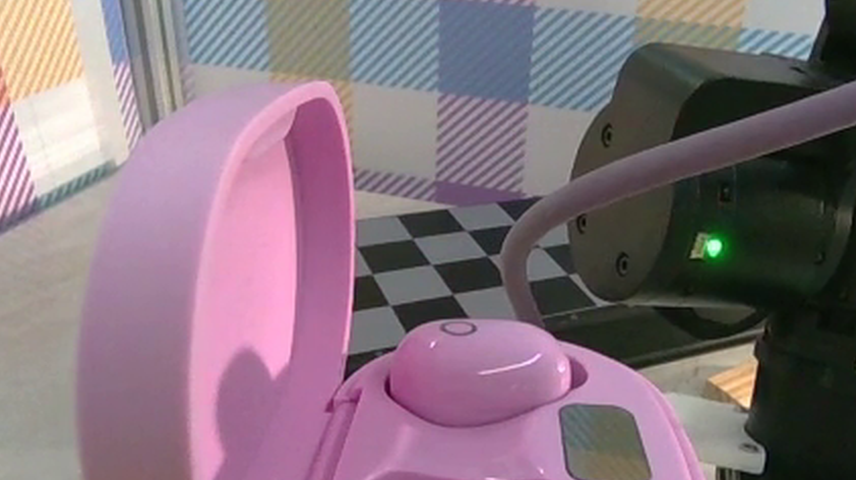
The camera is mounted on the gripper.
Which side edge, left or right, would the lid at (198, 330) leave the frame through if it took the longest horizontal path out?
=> Right.
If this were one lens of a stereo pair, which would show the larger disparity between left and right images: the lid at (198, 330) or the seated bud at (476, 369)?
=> The lid.
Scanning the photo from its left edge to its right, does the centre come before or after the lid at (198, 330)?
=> After.
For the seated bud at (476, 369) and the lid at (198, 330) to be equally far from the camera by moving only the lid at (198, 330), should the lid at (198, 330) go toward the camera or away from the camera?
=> Away from the camera.
